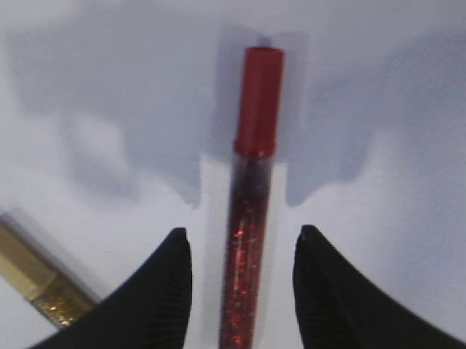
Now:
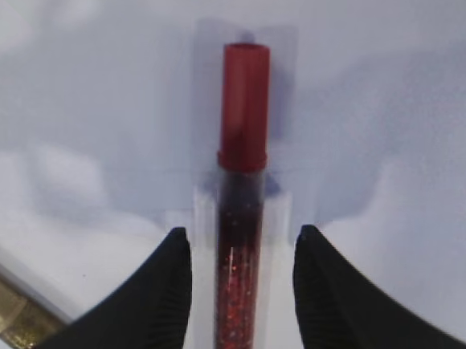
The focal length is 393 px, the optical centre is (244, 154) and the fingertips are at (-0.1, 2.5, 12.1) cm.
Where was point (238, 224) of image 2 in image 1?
[248, 203]
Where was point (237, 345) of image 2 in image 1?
[241, 315]
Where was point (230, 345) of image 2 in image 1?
[235, 315]
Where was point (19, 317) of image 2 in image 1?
[50, 287]
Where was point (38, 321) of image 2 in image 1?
[66, 291]
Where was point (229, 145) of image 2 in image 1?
[243, 135]
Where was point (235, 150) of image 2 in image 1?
[249, 139]
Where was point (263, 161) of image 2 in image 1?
[273, 149]
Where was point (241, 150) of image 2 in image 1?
[254, 137]
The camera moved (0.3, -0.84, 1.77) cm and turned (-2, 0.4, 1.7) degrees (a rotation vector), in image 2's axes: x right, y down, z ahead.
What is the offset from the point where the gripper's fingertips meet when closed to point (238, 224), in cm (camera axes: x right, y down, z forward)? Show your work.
In image 1: (248, 203)
Lens distortion: small
With the camera's turn undone = (248, 203) rotated by (2, -0.4, -1.7) degrees = (246, 189)
Disparity in y = 189 - 224 = -35 px
Pixels from centre = 189 - 154 = 35 px
Depth = (focal length * move down - pixels from centre * move ahead) / disparity = (393 * (-0.84) - 35 * 1.77) / (-35) = (-330.12 - 61.95) / (-35) = -392.07 / (-35) = 11.2 cm
Right of the camera = (x - centre x) * depth / focal length = (238 - 244) * 11.2 / 393 = -0.2 cm
Down from the camera = (y - centre y) * depth / focal length = (224 - 154) * 11.2 / 393 = 2.0 cm
Offset = (right, down, depth) - fingertips = (-0.2, 2.0, 11.2) - (-0.1, 2.5, 12.1) = (-0.1, -0.5, -0.9) cm
Would the fingertips close on that exact spot? yes
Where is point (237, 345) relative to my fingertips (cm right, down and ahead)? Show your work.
In image 1: (241, 315)
Lens distortion: small
With the camera's turn undone = (241, 315) rotated by (2, -0.4, -1.7) degrees = (243, 299)
Disparity in y = 299 - 345 = -46 px
Pixels from centre = 299 - 154 = 145 px
Depth = (focal length * move down - pixels from centre * move ahead) / disparity = (393 * (-0.84) - 145 * 1.77) / (-46) = (-330.12 - 256.65) / (-46) = -586.77 / (-46) = 12.8 cm
Right of the camera = (x - centre x) * depth / focal length = (237 - 244) * 12.8 / 393 = -0.2 cm
Down from the camera = (y - centre y) * depth / focal length = (345 - 154) * 12.8 / 393 = 6.2 cm
Offset = (right, down, depth) - fingertips = (-0.2, 6.2, 12.8) - (-0.1, 2.5, 12.1) = (-0.1, 3.7, 0.7) cm
Would the fingertips close on that exact spot? no
